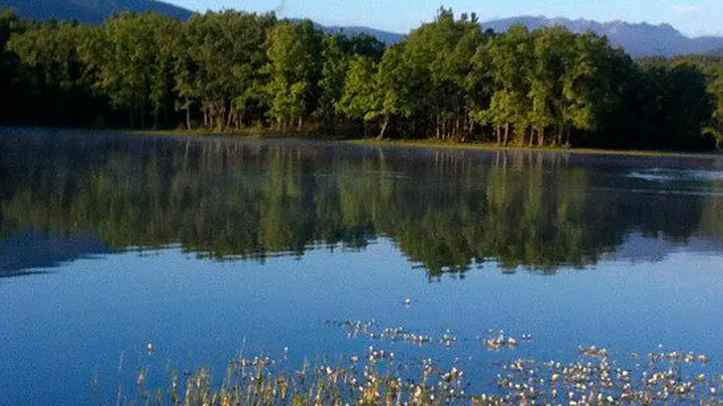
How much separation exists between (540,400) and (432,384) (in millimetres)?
1660

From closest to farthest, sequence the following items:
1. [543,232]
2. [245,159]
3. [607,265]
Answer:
[607,265] → [543,232] → [245,159]

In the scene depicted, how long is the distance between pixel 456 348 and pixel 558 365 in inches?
75.2

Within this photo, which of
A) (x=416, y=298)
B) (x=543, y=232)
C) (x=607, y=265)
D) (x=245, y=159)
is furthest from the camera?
(x=245, y=159)

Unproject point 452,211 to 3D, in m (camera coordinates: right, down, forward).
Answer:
(3.58, 0.34, 43.00)

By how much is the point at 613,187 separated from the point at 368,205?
22.1 meters

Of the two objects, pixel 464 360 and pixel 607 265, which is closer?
pixel 464 360

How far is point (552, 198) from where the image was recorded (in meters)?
51.9

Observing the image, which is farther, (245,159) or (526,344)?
(245,159)

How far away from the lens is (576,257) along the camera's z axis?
3123 centimetres

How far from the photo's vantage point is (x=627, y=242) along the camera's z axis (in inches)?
1391

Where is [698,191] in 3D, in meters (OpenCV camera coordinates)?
(18.85, -0.63, 61.03)

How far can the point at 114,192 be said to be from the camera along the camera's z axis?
45306 mm

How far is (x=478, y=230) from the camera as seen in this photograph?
122ft

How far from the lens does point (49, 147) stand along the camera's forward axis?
81.5 m

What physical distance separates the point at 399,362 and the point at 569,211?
29.4 m

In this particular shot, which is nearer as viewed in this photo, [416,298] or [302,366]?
[302,366]

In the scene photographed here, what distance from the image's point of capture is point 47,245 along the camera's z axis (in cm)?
2923

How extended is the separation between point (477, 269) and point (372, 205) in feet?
54.1

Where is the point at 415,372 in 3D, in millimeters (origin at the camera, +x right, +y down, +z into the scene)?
(808, 2482, 16401)

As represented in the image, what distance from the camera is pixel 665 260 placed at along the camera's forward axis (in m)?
31.2

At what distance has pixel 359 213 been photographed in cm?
4100

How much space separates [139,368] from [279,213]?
77.6 feet
